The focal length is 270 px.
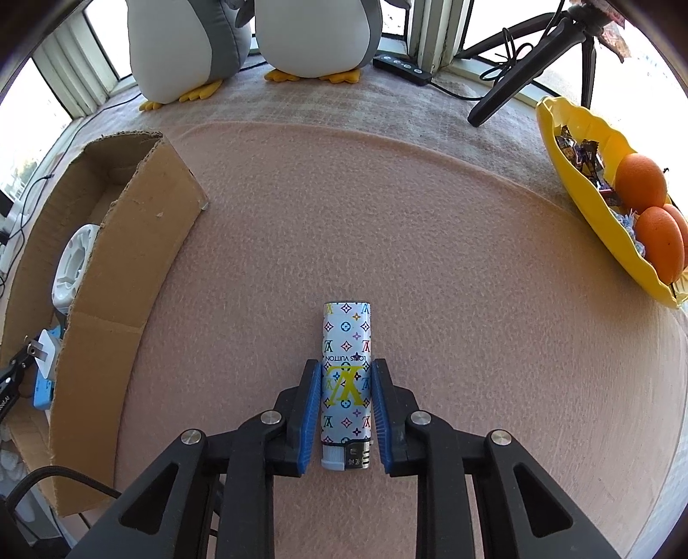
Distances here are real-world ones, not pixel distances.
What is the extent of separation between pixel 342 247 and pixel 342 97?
0.534 feet

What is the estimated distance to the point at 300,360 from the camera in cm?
13.0

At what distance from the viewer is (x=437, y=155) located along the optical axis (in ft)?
0.545

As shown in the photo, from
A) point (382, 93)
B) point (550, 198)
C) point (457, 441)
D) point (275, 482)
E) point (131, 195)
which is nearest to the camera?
point (457, 441)

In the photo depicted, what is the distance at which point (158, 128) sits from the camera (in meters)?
0.200

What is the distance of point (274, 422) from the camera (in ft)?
0.241

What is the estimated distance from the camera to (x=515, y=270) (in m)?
0.140

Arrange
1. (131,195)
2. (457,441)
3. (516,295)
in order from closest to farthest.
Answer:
1. (457,441)
2. (131,195)
3. (516,295)

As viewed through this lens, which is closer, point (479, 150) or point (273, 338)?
point (273, 338)

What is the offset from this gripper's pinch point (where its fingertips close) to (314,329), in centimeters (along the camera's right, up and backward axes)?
(-1.7, 2.1, -0.5)

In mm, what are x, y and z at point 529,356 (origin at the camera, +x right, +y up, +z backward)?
(107, -33, -126)

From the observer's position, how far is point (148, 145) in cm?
10.8

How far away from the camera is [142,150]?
116 millimetres

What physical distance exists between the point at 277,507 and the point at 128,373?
0.396ft

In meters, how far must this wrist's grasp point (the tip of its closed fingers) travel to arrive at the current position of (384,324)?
0.031

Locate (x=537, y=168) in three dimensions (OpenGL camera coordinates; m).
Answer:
(0.169, 0.115, -0.168)

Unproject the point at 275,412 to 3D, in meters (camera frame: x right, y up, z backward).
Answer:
(-0.022, -0.036, -0.078)

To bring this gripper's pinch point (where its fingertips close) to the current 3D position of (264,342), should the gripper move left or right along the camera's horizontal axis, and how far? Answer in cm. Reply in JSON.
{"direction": "left", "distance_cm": 4.3}

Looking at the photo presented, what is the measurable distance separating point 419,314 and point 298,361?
67 millimetres

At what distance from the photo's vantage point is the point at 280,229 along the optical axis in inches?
5.94

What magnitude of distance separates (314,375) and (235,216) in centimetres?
11.4

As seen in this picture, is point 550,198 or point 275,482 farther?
point 550,198

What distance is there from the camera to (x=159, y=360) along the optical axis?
0.427 feet

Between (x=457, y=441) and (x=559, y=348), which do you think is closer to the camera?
(x=457, y=441)

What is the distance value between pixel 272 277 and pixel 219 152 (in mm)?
129

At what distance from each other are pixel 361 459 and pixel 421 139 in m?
0.214

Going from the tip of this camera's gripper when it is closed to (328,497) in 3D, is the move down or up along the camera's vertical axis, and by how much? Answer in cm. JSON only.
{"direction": "down", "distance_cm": 6.6}
